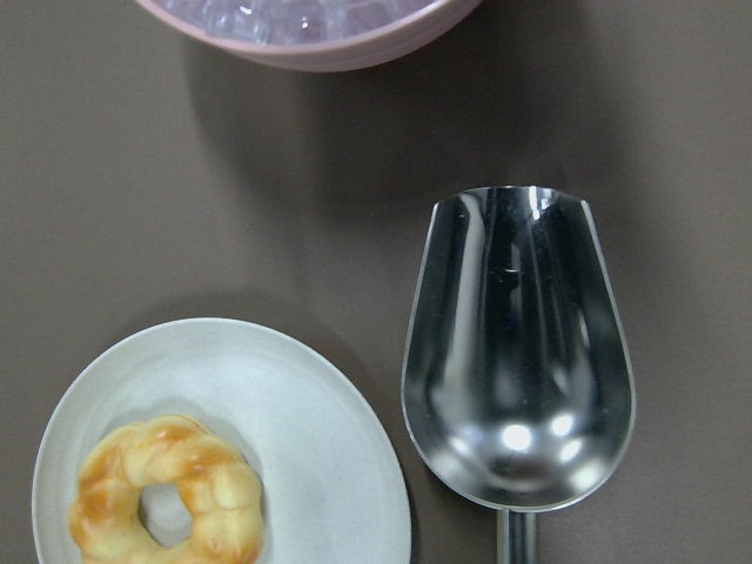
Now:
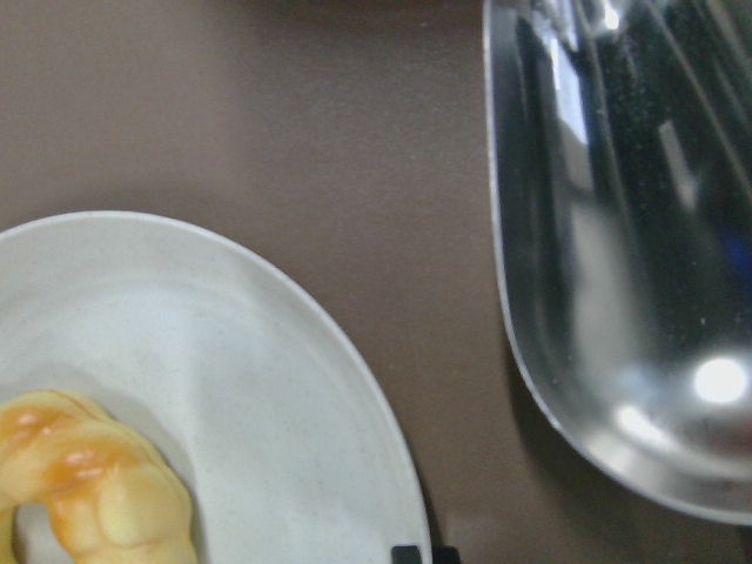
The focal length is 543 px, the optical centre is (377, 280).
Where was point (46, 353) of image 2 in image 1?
[170, 392]
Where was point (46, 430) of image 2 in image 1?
[180, 441]
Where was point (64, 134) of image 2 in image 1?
[188, 265]
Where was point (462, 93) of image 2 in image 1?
[417, 260]
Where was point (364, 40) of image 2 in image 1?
[364, 226]
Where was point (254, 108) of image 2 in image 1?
[300, 259]
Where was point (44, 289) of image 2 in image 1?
[172, 355]
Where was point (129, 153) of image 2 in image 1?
[226, 279]
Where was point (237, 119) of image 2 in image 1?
[290, 265]
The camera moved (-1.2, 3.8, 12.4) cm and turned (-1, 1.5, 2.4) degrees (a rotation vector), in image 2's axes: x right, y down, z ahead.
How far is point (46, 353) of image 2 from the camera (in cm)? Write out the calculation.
In image 1: (170, 392)
Lens distortion: small
With the camera's turn undone = (170, 392) rotated by (1, -1.5, -2.4) degrees = (159, 392)
Parallax in x = 159 - 46 = 113 px
Pixels from centre = 159 - 377 = -218 px
Depth = (focal length * move right - pixels from centre * move ahead) / parallax = (543 * (-1.2) - (-218) * 12.4) / 113 = (-651.6 - (-2703.2)) / 113 = 2051.6 / 113 = 18.2 cm
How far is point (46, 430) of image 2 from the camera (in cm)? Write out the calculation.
In image 1: (180, 441)
Lens distortion: small
With the camera's turn undone = (180, 441) rotated by (1, -1.5, -2.4) degrees = (172, 441)
Parallax in x = 172 - 46 = 126 px
Pixels from centre = 172 - 377 = -205 px
Depth = (focal length * move right - pixels from centre * move ahead) / parallax = (543 * (-1.2) - (-205) * 12.4) / 126 = (-651.6 - (-2542)) / 126 = 1890.4 / 126 = 15.0 cm
